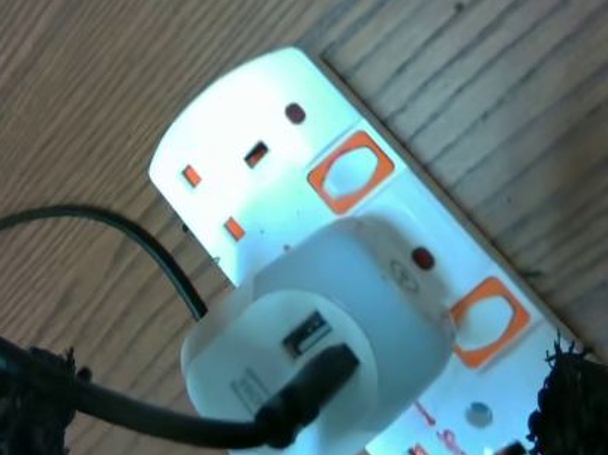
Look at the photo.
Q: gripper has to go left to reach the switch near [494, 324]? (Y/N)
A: N
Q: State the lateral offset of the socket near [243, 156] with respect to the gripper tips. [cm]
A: 2 cm to the left, roughly.
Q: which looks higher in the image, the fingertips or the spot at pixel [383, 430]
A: In the image, the fingertips appear higher than the spot at pixel [383, 430].
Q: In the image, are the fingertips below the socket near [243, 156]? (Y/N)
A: Y.
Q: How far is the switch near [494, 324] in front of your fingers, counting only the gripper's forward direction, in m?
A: About 0.03 m along the axis.
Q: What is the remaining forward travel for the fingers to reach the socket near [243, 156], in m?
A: Something like 0.07 m.
